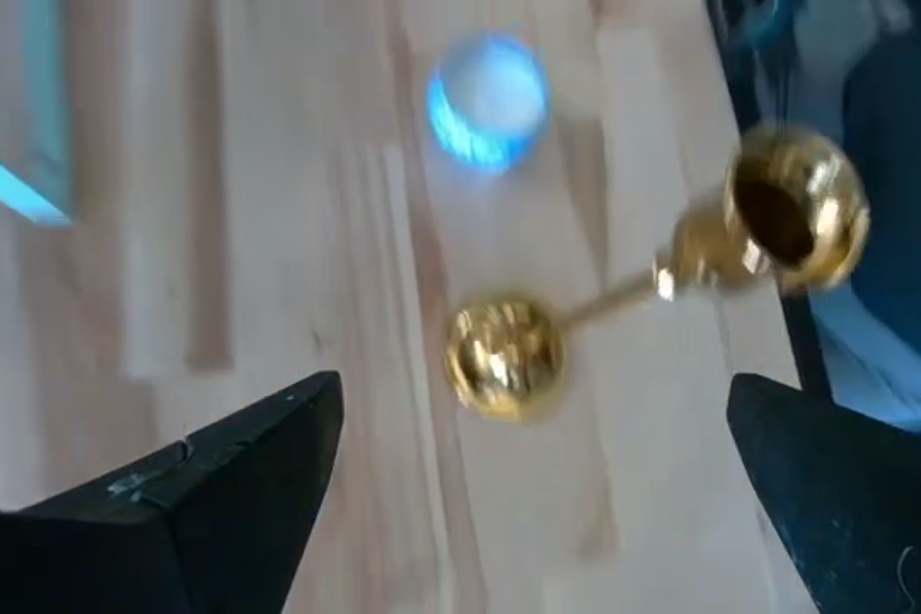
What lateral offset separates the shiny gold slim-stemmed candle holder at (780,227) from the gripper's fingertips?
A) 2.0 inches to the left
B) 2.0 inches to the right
B)
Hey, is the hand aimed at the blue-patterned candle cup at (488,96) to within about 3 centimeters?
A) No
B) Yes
A)
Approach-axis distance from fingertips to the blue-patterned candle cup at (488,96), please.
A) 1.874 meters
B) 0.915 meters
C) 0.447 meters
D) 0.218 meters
D)
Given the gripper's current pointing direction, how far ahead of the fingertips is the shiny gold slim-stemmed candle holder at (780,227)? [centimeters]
1.8 centimeters.
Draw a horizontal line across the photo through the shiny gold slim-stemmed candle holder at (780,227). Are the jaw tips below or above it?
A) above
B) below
B)
